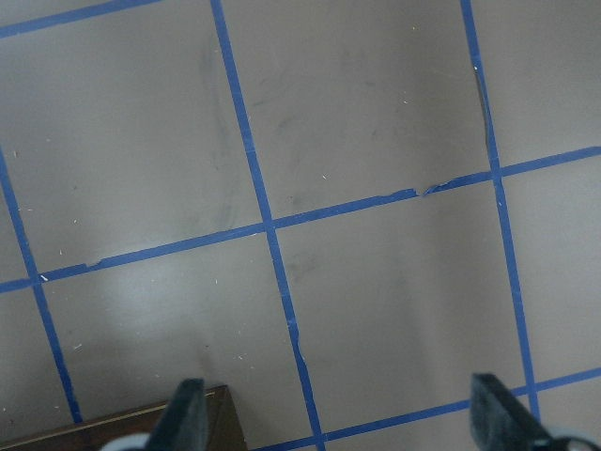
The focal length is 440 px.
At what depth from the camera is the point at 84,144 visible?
0.428 metres

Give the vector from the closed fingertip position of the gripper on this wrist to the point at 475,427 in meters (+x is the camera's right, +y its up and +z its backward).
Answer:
(0.044, -0.007, 0.019)

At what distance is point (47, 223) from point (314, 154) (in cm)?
27.6

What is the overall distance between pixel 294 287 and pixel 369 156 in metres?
0.155

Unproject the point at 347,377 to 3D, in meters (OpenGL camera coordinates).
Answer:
(0.050, -0.161, -0.468)

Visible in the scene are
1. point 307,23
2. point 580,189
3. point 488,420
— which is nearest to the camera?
point 488,420

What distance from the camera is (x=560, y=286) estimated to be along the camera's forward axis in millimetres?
464

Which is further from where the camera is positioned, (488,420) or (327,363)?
(327,363)

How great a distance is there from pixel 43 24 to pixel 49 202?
0.169m

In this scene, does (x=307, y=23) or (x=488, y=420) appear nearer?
(x=488, y=420)

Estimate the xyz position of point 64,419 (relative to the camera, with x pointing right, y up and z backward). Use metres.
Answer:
(-0.252, -0.205, -0.462)

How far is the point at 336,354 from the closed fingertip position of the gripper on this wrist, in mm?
315

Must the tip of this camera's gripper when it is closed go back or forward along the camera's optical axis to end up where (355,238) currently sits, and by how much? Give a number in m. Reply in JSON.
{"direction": "forward", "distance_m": 0.289}

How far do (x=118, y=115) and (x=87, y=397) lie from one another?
0.971 ft

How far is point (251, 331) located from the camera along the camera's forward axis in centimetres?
45.8

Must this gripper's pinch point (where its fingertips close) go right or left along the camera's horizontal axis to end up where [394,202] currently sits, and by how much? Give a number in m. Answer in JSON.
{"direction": "right", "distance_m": 0.083}

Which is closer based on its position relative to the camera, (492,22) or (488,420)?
(488,420)

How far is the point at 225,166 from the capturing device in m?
0.436

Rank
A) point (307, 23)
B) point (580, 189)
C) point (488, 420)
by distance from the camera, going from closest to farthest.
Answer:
point (488, 420) → point (307, 23) → point (580, 189)

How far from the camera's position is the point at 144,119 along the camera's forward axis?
1.400 feet

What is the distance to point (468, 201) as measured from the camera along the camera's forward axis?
449 millimetres

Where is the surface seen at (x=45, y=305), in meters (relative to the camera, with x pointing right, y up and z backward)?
(-0.263, -0.081, -0.446)

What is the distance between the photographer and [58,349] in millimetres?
452

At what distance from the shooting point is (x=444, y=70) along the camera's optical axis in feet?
1.416

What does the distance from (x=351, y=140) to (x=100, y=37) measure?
0.855 feet

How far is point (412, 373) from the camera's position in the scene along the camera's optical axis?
0.471 m

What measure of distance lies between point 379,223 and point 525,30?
238 mm
